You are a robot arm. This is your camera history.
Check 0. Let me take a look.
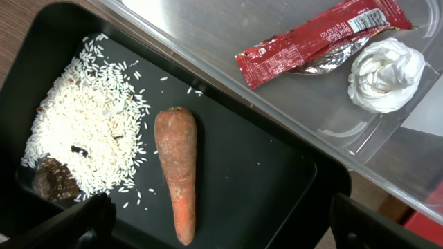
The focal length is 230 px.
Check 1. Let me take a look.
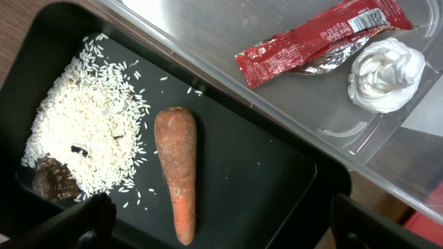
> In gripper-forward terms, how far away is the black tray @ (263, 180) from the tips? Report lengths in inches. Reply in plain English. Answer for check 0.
Measured along the approach axis, the fingertips are short of the black tray @ (263, 180) by 3.9 inches.
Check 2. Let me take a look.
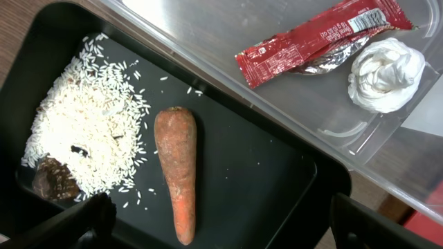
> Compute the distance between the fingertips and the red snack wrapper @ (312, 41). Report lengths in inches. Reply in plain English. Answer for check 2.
Distance from the fingertips to the red snack wrapper @ (312, 41): 5.7 inches.
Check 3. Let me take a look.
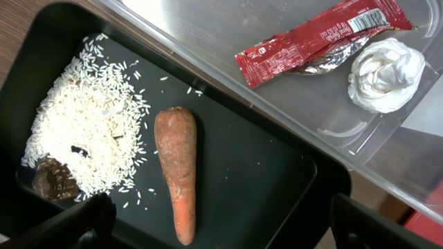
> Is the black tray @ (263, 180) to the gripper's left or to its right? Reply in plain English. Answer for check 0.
Relative to the end effector, the black tray @ (263, 180) falls on the right.
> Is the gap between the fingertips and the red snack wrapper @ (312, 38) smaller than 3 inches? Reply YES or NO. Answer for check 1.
NO
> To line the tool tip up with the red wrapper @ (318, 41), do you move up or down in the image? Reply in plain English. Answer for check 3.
In the gripper's camera frame, the direction toward the red wrapper @ (318, 41) is up.
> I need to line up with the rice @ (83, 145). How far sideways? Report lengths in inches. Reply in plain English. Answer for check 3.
Centering the tool tip on the rice @ (83, 145) calls for a sideways translation of 4.9 inches to the left.
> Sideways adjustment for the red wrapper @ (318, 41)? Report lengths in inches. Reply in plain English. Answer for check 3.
The left/right displacement of the red wrapper @ (318, 41) relative to the tool tip is 3.0 inches to the right.
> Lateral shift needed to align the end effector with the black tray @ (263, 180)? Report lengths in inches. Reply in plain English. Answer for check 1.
Centering the tool tip on the black tray @ (263, 180) calls for a sideways translation of 1.6 inches to the right.
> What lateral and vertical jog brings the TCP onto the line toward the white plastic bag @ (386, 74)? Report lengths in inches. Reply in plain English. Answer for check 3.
Centering the claw on the white plastic bag @ (386, 74) means moving it 4.7 inches to the right and 1.4 inches up.
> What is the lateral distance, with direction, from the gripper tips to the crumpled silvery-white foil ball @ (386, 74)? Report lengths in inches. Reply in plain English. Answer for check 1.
The side-to-side move that centers the gripper on the crumpled silvery-white foil ball @ (386, 74) is 4.7 inches to the right.
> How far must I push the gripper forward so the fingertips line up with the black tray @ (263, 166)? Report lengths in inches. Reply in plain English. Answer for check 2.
Along the gripper's pointing direction, the black tray @ (263, 166) lies ahead of the fingertips by 4.1 inches.
